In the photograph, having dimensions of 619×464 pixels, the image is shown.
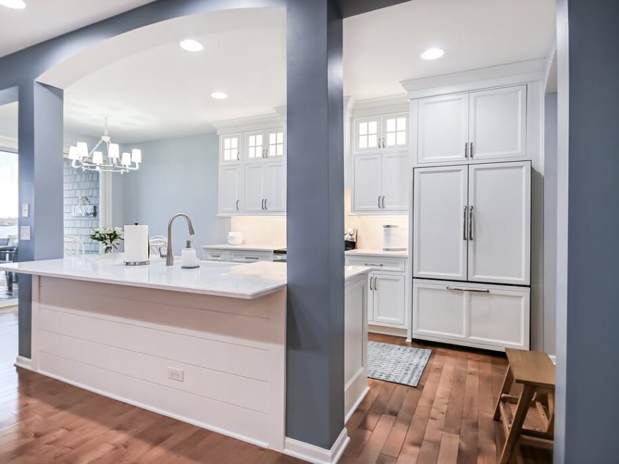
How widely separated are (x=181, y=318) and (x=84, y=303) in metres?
0.90

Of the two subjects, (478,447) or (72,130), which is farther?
(72,130)

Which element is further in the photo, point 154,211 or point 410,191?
point 154,211

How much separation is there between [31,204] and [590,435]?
3707 millimetres

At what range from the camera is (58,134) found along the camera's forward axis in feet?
10.3

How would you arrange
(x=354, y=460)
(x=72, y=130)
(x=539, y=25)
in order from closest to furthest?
(x=354, y=460) → (x=539, y=25) → (x=72, y=130)

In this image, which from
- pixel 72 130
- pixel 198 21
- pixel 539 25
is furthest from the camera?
pixel 72 130

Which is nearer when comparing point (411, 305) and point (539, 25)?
point (539, 25)

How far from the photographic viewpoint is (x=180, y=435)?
6.79ft

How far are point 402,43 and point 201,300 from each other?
2414 millimetres

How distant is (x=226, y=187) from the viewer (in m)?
5.34

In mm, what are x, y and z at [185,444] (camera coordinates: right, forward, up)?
(-649, 1988, -1115)

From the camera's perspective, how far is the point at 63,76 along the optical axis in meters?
2.96

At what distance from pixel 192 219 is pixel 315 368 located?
469cm

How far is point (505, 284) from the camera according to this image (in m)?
3.46

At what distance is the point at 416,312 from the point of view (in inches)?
150

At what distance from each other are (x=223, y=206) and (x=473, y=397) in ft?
12.7

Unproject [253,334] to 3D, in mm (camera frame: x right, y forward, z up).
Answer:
(-297, 2001, -538)

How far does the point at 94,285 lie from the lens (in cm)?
253

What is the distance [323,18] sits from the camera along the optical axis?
73.8 inches

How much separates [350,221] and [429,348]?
1841 millimetres

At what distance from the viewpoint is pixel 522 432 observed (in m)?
2.04

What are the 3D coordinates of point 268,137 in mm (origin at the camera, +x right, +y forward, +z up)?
(-554, 5075, 1255)
